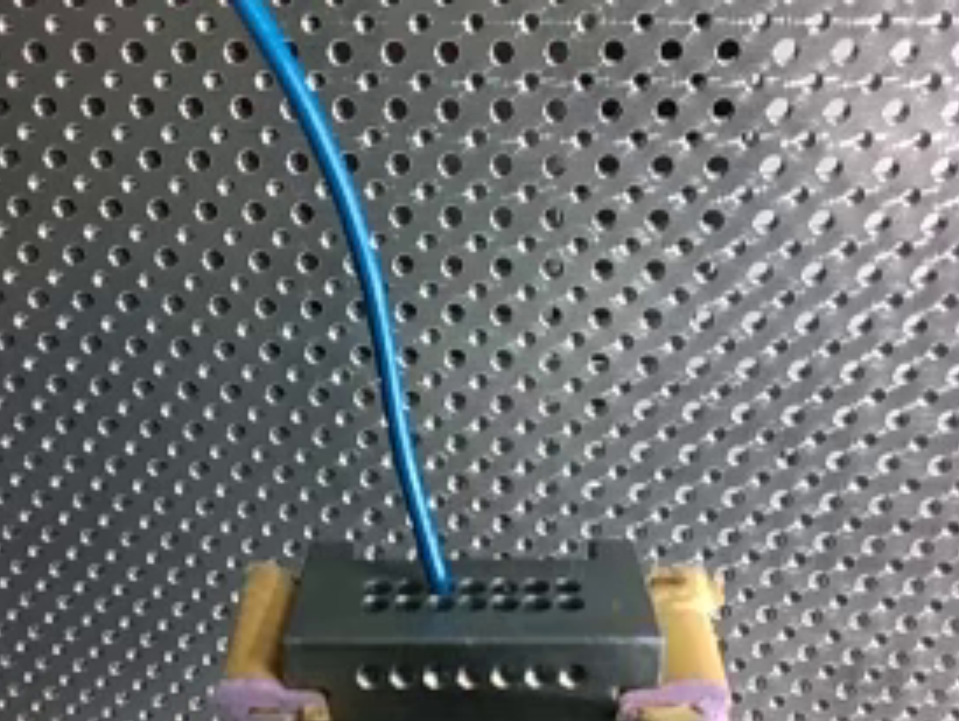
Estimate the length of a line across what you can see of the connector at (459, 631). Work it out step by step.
Physical size ≈ 4.0 cm
Endpoints: (285, 631), (659, 631)
Apparent size = 659 − 285 = 374 px
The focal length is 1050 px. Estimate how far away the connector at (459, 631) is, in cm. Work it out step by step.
Depth = focal length × physical size ÷ apparent size = 1050 × 4.0 ÷ 374 = 11.2 cm
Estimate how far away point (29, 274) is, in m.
0.450
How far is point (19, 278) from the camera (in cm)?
45.4
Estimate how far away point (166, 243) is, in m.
0.435
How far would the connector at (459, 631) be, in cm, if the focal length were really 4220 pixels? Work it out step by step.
Depth = focal length × physical size ÷ apparent size = 4220 × 4.0 ÷ 374 = 45.1 cm
